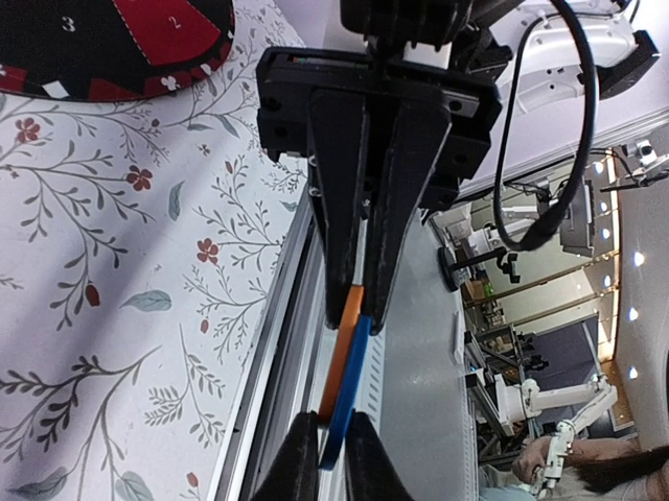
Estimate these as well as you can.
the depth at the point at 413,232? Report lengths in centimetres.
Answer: It's 67.2 cm away.
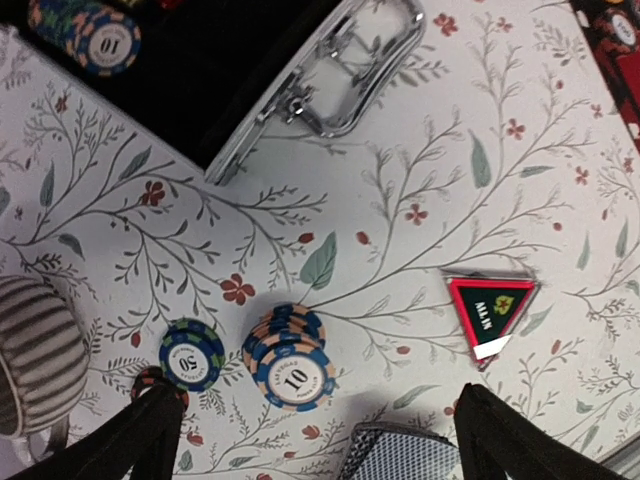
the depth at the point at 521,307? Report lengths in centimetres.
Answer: It's 18.3 cm away.
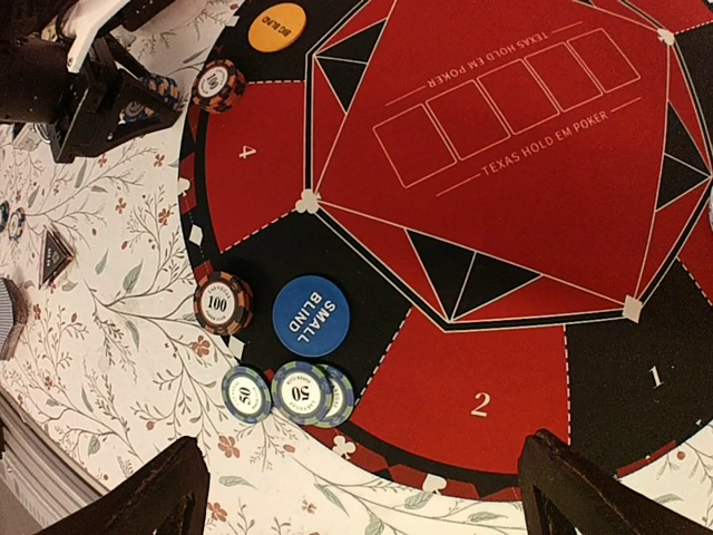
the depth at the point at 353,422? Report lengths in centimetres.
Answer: It's 21.3 cm away.
